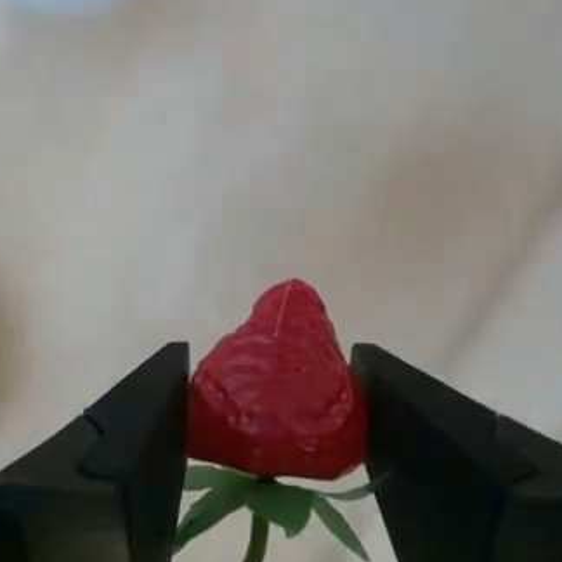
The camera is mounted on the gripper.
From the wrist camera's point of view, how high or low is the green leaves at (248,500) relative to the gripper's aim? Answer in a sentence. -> In the end effector frame, the vertical misalignment between the approach axis and the green leaves at (248,500) is 13 millimetres down.
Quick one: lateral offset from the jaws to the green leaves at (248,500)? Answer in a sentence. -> With respect to the gripper tips, the lateral displacement of the green leaves at (248,500) is 6 millimetres left.
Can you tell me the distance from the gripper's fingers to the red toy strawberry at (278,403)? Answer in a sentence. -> The red toy strawberry at (278,403) sits 23 millimetres from the gripper's fingertips.
